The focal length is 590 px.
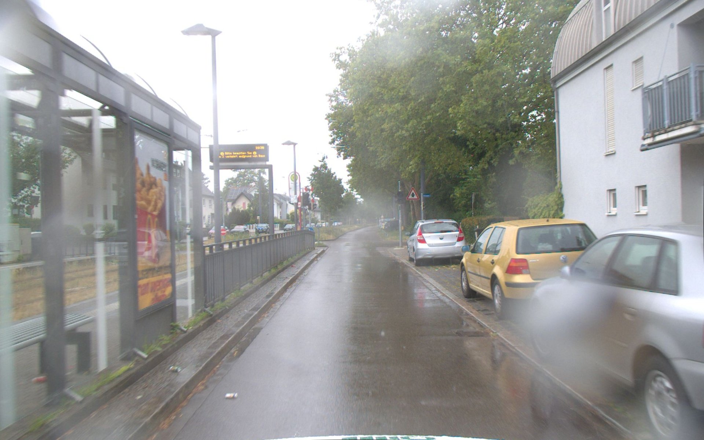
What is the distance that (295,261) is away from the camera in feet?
67.0

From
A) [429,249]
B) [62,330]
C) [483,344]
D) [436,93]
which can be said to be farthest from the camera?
[436,93]

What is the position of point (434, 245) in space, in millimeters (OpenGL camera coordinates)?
(2501, -906, -19378)

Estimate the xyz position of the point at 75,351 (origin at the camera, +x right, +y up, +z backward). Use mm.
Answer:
(-2031, -925, -4262)

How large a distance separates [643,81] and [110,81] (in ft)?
42.9

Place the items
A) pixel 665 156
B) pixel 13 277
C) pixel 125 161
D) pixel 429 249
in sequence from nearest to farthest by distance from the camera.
pixel 13 277
pixel 125 161
pixel 665 156
pixel 429 249

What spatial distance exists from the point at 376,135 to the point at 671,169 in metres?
16.9

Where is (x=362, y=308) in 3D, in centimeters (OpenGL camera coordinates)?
(8, -157, -1061)

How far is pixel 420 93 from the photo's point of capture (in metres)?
27.9

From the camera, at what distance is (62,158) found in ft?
13.9

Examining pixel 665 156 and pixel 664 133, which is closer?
pixel 664 133

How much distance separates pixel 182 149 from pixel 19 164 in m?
4.26

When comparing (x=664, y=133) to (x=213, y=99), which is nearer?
(x=213, y=99)

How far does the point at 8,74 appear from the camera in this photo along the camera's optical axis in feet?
13.4

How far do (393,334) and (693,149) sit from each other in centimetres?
850

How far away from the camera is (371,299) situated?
1165 centimetres

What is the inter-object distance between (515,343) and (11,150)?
5.98 metres

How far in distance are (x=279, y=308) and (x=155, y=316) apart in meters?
4.43

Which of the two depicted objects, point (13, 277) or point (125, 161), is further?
point (125, 161)

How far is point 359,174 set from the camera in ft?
234

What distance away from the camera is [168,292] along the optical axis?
6604 mm

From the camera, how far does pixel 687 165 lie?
41.3 feet

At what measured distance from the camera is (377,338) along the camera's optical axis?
7.83 metres
